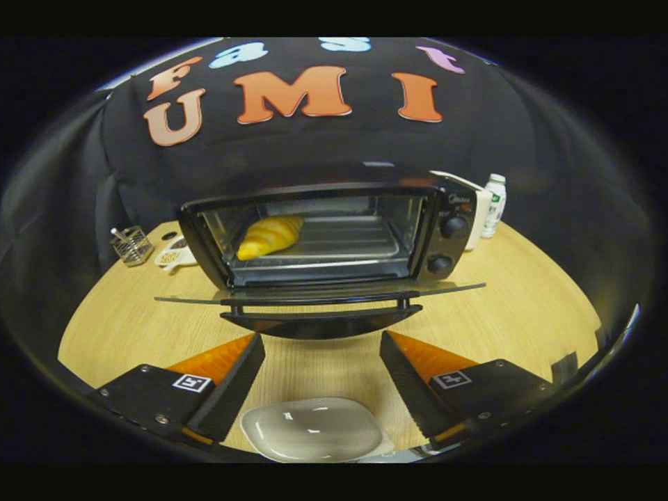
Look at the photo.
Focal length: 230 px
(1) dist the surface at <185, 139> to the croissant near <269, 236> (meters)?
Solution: 0.756
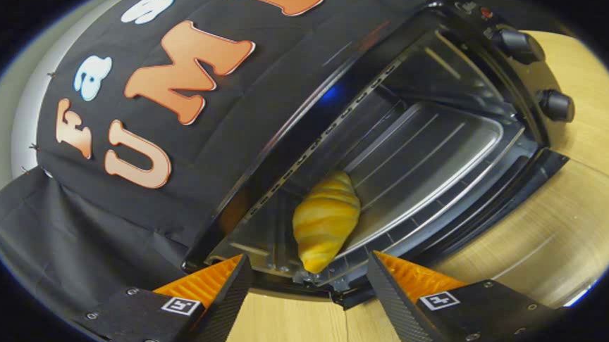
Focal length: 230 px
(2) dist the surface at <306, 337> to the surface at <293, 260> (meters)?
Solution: 0.155
